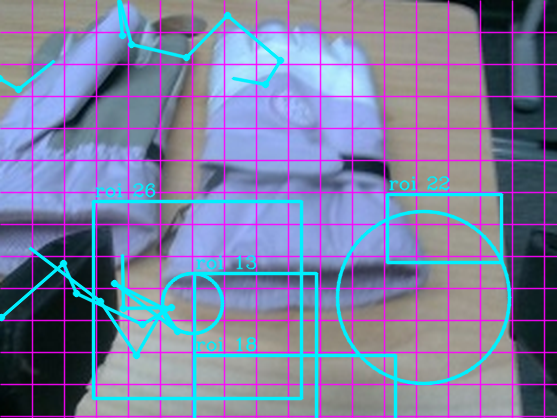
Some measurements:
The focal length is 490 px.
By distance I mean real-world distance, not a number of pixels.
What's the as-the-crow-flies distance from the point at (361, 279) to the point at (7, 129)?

21cm.

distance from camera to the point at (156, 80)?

32cm.

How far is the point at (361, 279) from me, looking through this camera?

22cm.

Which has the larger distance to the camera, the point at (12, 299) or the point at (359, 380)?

The point at (359, 380).

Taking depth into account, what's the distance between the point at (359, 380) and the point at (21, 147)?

21cm.

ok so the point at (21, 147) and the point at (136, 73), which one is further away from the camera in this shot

The point at (136, 73).

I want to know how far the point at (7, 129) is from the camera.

28cm.

